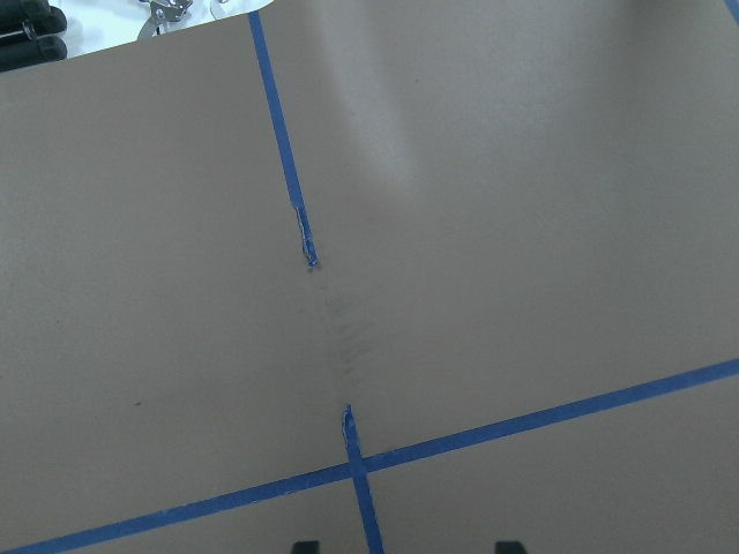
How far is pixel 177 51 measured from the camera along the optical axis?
1.586ft

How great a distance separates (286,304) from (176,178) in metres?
0.147

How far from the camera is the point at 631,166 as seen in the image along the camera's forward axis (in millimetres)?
417

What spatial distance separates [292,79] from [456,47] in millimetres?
144

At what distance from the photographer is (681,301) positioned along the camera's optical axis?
15.10 inches

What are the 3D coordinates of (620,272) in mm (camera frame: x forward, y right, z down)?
(393, 183, -5)

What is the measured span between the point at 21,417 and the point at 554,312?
1.304 ft

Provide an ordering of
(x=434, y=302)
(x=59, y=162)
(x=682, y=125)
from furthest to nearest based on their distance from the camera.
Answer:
(x=59, y=162) > (x=682, y=125) > (x=434, y=302)

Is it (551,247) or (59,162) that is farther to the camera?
(59,162)

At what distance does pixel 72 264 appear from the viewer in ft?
1.403

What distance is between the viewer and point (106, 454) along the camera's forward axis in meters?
0.381

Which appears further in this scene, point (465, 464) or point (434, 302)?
point (434, 302)

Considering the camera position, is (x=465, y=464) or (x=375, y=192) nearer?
(x=465, y=464)

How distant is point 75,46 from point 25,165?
0.746 ft

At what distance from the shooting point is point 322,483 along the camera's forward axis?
0.365 m

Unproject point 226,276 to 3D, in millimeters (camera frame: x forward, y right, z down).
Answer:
(415, -111, -3)

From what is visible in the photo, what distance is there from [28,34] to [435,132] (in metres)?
0.471

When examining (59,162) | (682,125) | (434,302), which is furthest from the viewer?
(59,162)

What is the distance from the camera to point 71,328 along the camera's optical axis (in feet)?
1.350

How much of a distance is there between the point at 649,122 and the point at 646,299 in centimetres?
14.8

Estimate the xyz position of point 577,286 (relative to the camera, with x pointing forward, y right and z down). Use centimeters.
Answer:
(39.3, 15.2, 0.5)

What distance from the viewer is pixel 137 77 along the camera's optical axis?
0.478 meters

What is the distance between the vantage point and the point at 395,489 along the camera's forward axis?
0.361 metres
